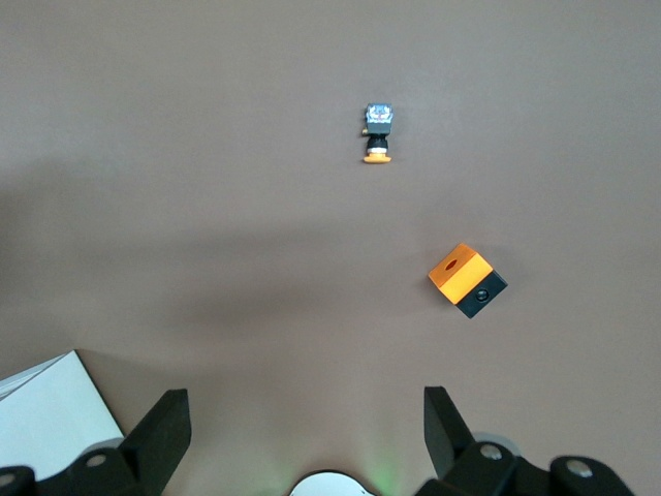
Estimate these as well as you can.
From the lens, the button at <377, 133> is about 55.0 centimeters away.
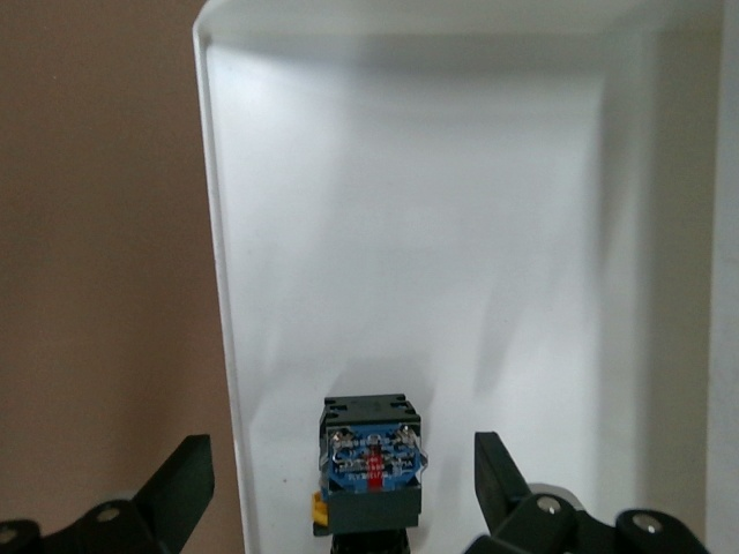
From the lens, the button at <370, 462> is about 15.4 centimeters away.
